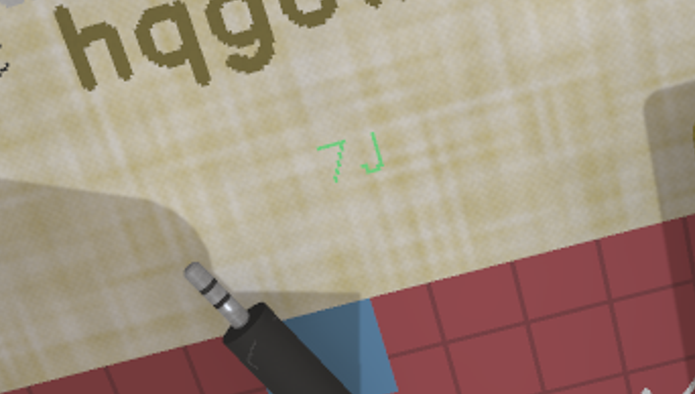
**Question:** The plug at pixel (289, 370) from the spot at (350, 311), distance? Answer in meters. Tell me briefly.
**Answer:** Somewhere around 0.016 meters.

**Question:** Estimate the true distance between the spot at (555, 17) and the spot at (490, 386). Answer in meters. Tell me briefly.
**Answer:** Around 0.069 meters, point to point.

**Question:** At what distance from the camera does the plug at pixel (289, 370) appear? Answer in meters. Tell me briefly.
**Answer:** 0.181 meters, roughly.

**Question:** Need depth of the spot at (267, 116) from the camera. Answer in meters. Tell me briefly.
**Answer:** It's about 0.175 meters away.

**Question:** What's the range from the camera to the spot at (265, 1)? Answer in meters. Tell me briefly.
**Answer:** 0.169 meters from the camera.

